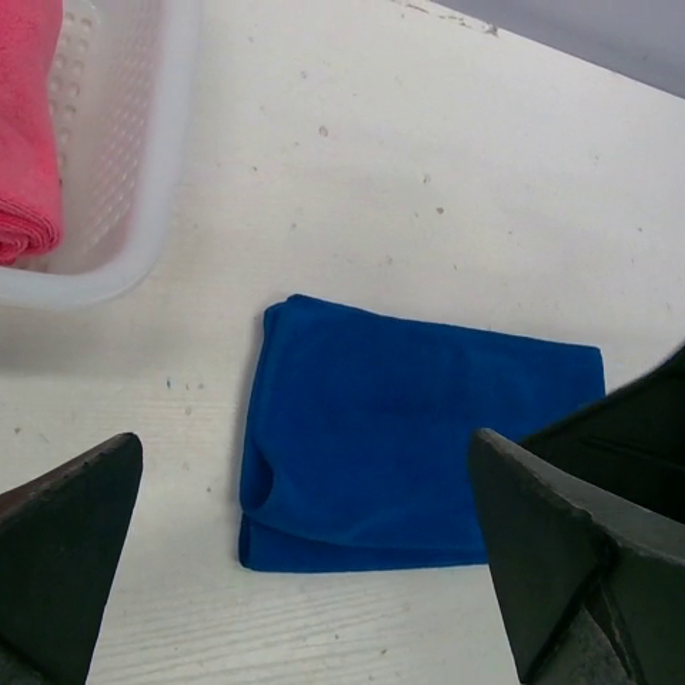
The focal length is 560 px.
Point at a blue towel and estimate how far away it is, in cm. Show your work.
Pixel: (370, 403)
Endpoints: (397, 568), (439, 325)
Size in the image = sqrt((439 - 397)^2 + (568 - 325)^2) = 247 px
Real size ≈ 16.7 cm
Distance from the camera = focal length * real size / size in the image = 560 * 16.7 / 247 = 37.9 cm
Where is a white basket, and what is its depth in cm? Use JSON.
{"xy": [122, 74], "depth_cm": 29.7}
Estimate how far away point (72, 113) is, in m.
0.32
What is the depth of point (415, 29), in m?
0.47
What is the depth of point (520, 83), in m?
0.52
